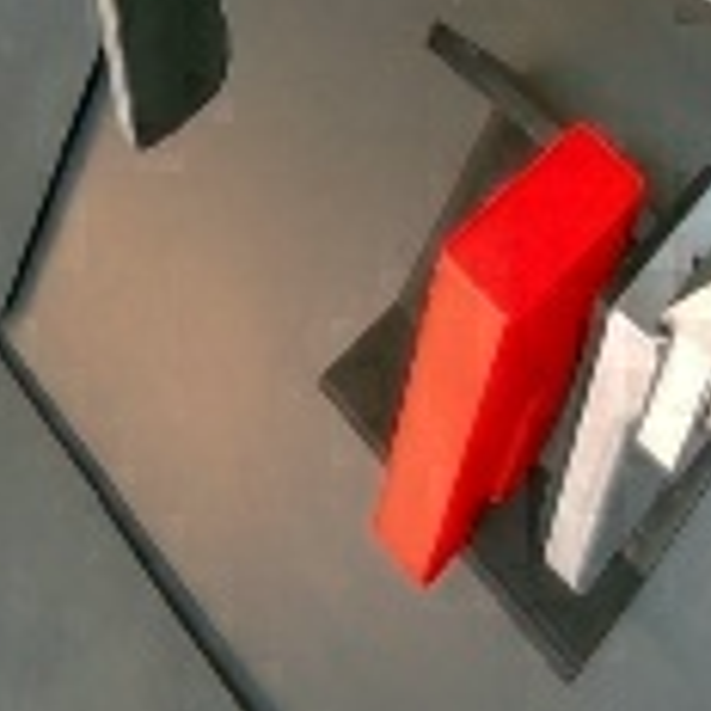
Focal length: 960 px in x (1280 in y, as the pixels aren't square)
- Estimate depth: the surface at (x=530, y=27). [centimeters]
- It's 35.3cm away.
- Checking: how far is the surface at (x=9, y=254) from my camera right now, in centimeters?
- It's about 46.5cm away.
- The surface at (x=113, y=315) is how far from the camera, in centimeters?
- It's roughly 44.9cm from the lens.
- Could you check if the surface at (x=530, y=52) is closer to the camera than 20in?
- yes
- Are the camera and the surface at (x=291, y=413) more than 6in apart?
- yes
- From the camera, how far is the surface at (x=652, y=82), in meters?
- It's roughly 0.334m from the lens.
